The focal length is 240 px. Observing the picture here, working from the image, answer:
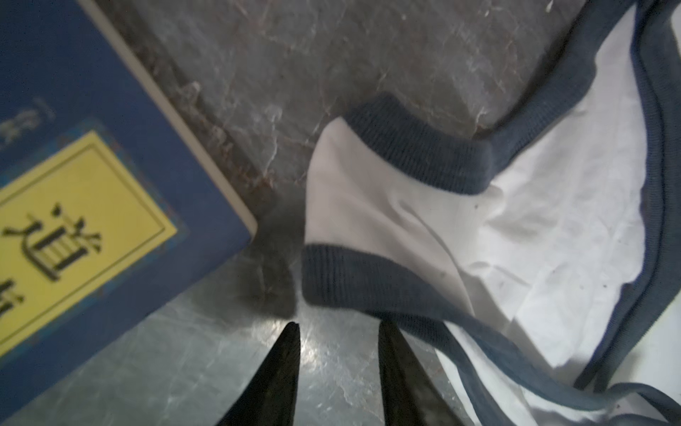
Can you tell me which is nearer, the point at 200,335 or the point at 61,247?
the point at 61,247

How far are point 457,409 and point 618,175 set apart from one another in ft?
0.52

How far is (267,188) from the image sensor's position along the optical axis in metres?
0.09

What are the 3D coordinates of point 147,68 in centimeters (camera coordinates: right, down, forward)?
(-5.7, -3.7, 7.0)

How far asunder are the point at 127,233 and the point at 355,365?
0.355ft

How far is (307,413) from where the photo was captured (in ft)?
0.38

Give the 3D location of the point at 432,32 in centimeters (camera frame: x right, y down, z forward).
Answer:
(3.6, -6.2, 9.2)

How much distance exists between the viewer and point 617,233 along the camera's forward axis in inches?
5.61

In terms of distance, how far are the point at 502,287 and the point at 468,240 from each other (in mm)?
34

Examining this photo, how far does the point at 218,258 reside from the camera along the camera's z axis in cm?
7.2

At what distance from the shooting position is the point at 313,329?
0.350 ft

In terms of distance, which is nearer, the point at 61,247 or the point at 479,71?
the point at 61,247

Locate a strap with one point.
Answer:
(368, 221)

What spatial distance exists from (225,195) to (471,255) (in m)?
0.11

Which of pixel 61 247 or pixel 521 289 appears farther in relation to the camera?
pixel 521 289

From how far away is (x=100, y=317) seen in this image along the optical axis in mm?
68

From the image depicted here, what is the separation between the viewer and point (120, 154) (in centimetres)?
6.2

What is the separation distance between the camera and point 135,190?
64 millimetres
